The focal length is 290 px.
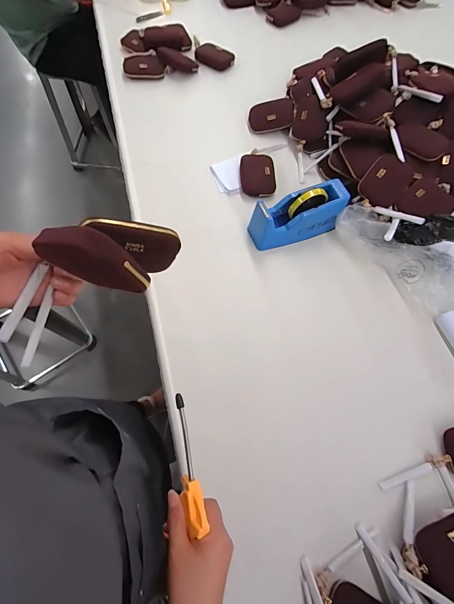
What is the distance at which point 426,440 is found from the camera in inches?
19.84

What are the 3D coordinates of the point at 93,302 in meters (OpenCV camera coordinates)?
(-0.668, 0.005, 1.439)

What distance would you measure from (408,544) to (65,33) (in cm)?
187.5

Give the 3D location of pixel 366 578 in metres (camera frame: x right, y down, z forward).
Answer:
(0.203, 0.402, 0.419)

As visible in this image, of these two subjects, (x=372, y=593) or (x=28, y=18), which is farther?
(x=28, y=18)

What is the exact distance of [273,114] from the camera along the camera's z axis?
0.768 meters

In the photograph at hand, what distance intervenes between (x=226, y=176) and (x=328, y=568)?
0.773 meters

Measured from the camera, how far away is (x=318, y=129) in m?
0.742

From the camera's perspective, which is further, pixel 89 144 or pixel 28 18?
pixel 89 144

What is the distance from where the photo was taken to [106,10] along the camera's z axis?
997mm

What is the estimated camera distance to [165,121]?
2.638 ft

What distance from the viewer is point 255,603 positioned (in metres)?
0.420

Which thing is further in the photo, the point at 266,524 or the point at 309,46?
the point at 309,46

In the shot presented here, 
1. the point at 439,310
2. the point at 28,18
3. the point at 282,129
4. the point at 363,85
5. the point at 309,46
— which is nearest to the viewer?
the point at 439,310

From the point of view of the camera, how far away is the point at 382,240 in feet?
2.036

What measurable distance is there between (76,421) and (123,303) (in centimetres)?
106.9

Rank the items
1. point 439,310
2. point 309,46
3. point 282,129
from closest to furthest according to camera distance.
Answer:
point 439,310, point 282,129, point 309,46

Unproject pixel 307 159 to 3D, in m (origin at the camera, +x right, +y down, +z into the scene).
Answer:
(0.209, -0.370, 0.750)

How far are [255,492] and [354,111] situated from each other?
86.4 centimetres

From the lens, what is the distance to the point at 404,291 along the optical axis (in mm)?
609

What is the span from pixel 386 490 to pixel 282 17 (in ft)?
4.632

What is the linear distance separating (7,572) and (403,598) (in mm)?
482

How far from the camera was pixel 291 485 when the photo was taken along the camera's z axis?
1.752 feet
